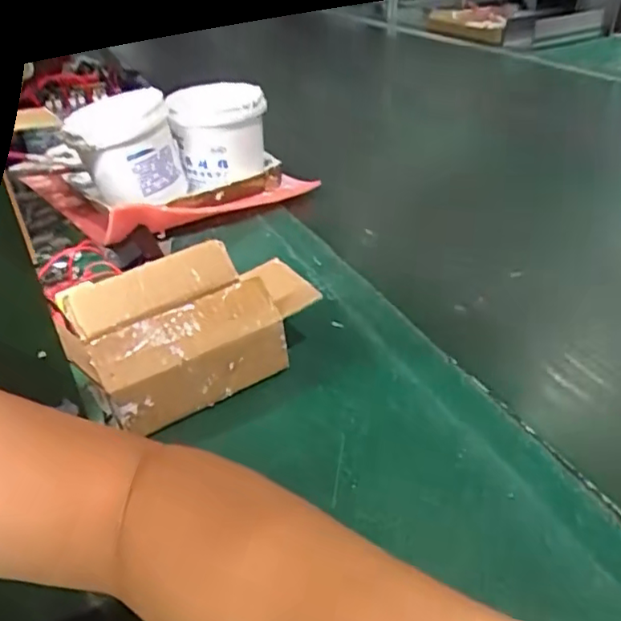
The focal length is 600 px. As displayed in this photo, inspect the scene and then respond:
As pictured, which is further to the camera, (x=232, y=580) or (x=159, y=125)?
(x=159, y=125)

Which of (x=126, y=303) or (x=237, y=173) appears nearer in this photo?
(x=126, y=303)

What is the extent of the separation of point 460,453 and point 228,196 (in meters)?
0.458

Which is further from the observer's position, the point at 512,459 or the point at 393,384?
the point at 393,384

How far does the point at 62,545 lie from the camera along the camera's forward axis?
10.89 inches

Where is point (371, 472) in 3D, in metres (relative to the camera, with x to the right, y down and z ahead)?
(0.043, 0.114, 0.425)

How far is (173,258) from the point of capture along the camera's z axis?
1.715 ft

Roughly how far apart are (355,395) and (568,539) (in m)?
0.181

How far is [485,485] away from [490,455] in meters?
0.024

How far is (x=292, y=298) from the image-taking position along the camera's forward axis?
48.0 cm

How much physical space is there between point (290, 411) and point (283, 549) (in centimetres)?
22.7

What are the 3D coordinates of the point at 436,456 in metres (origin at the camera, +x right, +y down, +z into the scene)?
(0.088, 0.102, 0.422)

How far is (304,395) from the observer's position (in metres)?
0.482

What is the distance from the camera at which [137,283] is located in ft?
1.678

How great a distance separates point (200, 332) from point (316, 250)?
0.811ft

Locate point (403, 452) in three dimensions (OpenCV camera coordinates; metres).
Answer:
(0.066, 0.101, 0.430)

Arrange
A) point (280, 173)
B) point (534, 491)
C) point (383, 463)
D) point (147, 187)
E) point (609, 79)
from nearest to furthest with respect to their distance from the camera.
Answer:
1. point (534, 491)
2. point (383, 463)
3. point (147, 187)
4. point (280, 173)
5. point (609, 79)

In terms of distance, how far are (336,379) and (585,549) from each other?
21.6 centimetres

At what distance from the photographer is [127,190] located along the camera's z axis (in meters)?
0.703

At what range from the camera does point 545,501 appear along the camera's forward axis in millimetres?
380

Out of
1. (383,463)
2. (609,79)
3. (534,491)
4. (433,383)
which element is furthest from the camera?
(609,79)

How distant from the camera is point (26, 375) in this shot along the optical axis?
13.22 inches

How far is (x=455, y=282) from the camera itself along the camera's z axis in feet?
4.375
